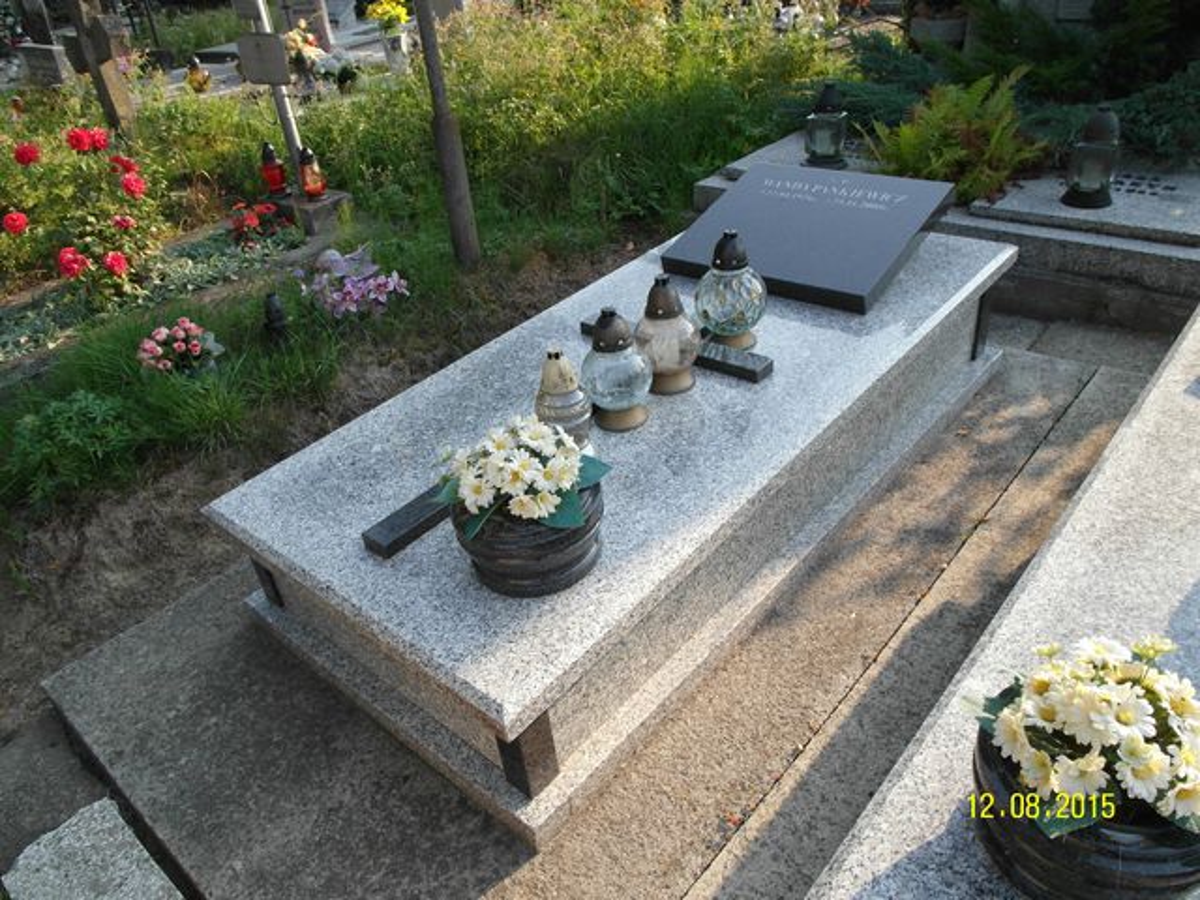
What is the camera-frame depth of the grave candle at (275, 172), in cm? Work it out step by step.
Opposite edges: (268, 142), (278, 197)
Actual size across the view ≈ 28.6 cm
Apparent size = √((278 − 268)² + (197 − 142)²) = 56 px
Focal length ≈ 830 px
Depth = focal length × actual size / apparent size = 830 × 28.6 / 56 = 423.9 cm
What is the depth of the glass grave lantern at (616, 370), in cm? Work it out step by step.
Opposite edges: (614, 308), (614, 432)
Actual size across the view ≈ 25.0 cm
Apparent size = 432 − 308 = 124 px
Depth = focal length × actual size / apparent size = 830 × 25.0 / 124 = 167.3 cm
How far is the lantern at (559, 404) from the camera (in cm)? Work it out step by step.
Opposite edges: (550, 349), (585, 446)
Actual size across the view ≈ 22.0 cm
Apparent size = √((585 − 550)² + (446 − 349)²) = 103 px
Depth = focal length × actual size / apparent size = 830 × 22.0 / 103 = 177.3 cm
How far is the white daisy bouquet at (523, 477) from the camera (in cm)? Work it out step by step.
Opposite edges: (441, 476), (606, 474)
Actual size across the view ≈ 28.1 cm
Apparent size = √((606 − 441)² + (476 − 474)²) = 165 px
Depth = focal length × actual size / apparent size = 830 × 28.1 / 165 = 141.4 cm
